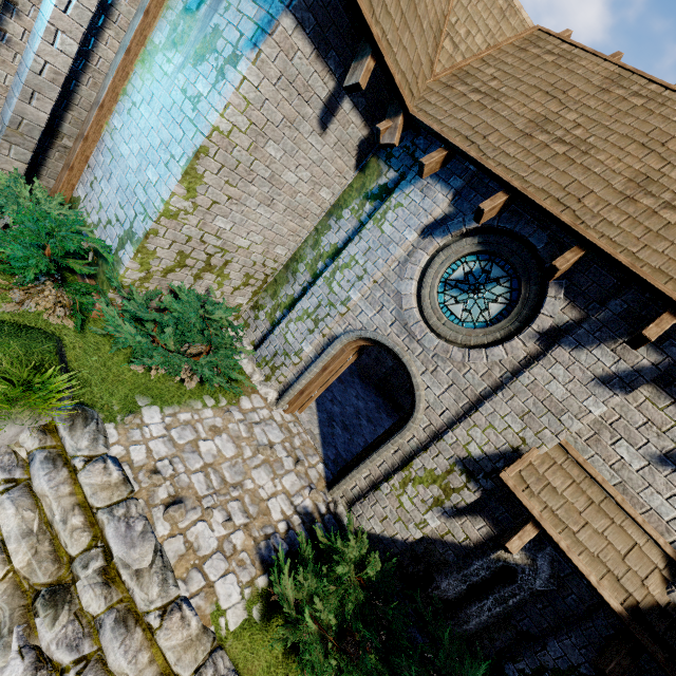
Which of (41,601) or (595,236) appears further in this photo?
(595,236)

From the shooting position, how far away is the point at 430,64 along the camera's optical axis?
20.4ft

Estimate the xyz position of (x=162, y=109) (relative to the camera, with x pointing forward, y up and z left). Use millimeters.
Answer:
(5383, 3642, 2801)

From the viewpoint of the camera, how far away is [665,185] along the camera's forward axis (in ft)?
15.9

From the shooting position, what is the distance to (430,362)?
5.84 m

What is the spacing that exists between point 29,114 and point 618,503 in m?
10.5

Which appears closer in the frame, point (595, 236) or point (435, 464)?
point (595, 236)

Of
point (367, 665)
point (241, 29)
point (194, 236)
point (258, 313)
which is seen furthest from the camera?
point (258, 313)

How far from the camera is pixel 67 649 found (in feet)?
11.2

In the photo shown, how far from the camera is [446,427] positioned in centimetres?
562

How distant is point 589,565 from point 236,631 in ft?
14.7

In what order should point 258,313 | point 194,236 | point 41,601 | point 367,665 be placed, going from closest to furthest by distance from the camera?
1. point 41,601
2. point 367,665
3. point 194,236
4. point 258,313

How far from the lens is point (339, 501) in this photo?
6.40m

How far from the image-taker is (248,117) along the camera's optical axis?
4.95 m

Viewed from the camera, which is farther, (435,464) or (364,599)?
(435,464)

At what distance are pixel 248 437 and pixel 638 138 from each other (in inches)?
319

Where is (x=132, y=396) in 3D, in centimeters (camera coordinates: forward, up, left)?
(545, -95, 331)

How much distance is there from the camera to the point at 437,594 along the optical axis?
17.9 feet

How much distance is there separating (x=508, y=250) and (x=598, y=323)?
5.55ft

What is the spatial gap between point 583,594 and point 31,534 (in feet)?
23.1

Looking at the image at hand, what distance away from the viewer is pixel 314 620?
172 inches

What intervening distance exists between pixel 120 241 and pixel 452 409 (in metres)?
6.22

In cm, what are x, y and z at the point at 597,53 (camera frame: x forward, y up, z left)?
(632, 532, -485)
